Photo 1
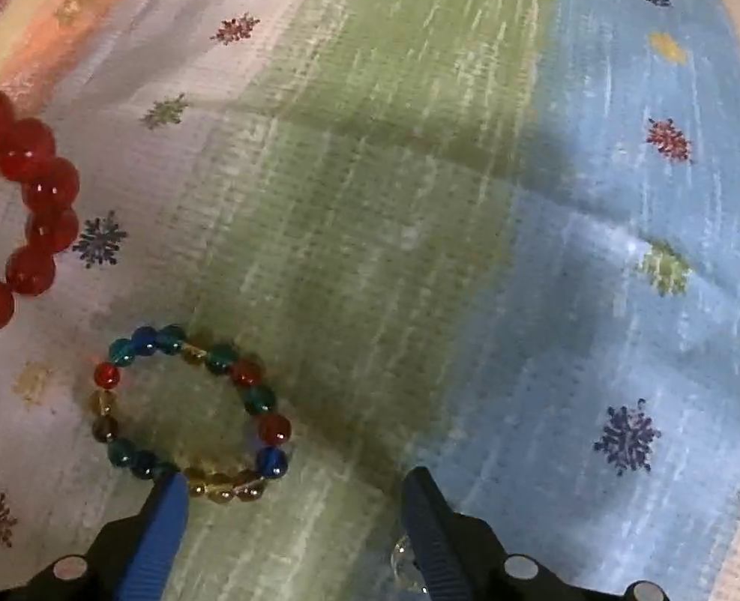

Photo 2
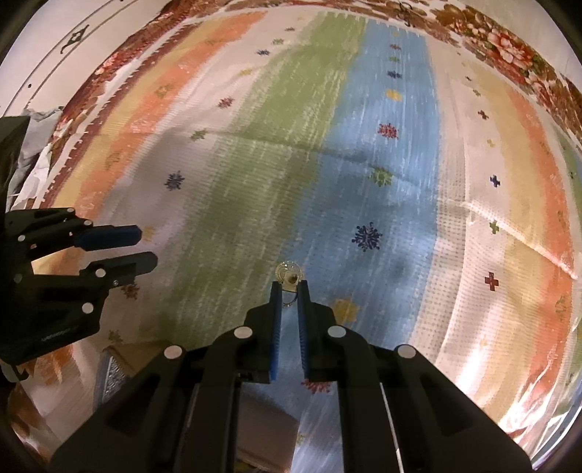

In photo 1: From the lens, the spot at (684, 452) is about 11.5 cm away.
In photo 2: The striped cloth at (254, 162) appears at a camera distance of 19.9 cm.
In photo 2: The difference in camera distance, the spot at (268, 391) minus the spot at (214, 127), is -7.1 cm.
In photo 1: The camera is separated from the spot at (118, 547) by 7.0 cm.
